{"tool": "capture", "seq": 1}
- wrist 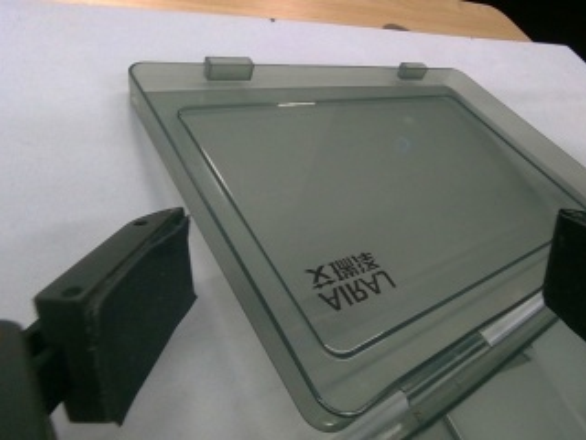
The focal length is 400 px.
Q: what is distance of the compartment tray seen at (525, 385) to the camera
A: Approximately 13.9 cm.
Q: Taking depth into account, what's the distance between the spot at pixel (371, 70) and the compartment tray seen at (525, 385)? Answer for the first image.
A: My estimate is 17.1 cm.
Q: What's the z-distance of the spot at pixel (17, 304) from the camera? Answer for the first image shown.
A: About 10.2 cm from the camera.
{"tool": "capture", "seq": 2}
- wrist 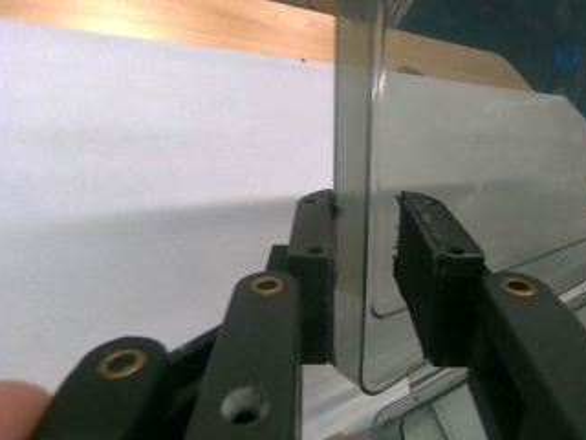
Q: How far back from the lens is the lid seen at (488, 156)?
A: It's 16.1 cm away.
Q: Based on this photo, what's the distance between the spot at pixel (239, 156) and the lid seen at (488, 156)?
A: roughly 10.8 cm
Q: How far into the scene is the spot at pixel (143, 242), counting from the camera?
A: I'd say 13.8 cm.
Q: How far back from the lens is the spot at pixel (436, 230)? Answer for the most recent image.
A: The spot at pixel (436, 230) sits about 8.4 cm away.
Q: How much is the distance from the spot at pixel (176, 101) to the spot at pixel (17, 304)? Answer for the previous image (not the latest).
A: The distance is about 9.0 cm.
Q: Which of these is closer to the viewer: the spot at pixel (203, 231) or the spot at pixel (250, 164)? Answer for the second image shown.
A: Going with the spot at pixel (203, 231).
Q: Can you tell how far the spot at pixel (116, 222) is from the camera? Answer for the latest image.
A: Somewhere near 13.9 cm.
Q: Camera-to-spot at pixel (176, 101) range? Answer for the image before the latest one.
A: 15.8 cm or so.
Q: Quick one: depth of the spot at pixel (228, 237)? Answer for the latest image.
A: Estimated at 15.3 cm.
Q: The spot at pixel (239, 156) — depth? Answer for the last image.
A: Roughly 18.0 cm.
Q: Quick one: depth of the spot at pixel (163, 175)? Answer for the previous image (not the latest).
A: 13.9 cm, roughly.
